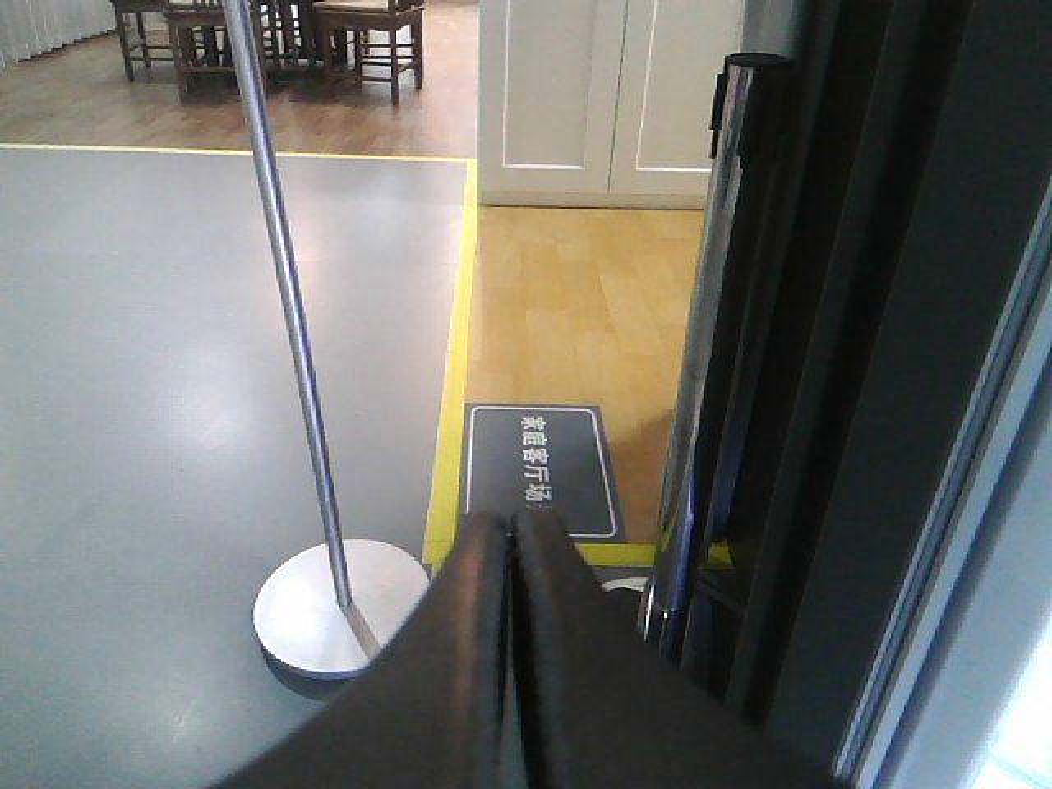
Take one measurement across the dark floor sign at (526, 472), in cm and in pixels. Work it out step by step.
Actual size: about 29.6 cm
Opposite edges: (462, 471), (612, 474)
Apparent size = sqrt((612 - 462)^2 + (474 - 471)^2) = 150 px
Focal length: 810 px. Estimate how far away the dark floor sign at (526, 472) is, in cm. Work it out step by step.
Distance from the camera = focal length * actual size / apparent size = 810 * 29.6 / 150 = 159.8 cm
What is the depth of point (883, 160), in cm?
28.3
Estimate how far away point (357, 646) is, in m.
1.18
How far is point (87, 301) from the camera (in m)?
2.23
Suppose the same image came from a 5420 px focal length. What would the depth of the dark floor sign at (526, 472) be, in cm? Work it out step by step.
Distance from the camera = focal length * actual size / apparent size = 5420 * 29.6 / 150 = 1069.5 cm
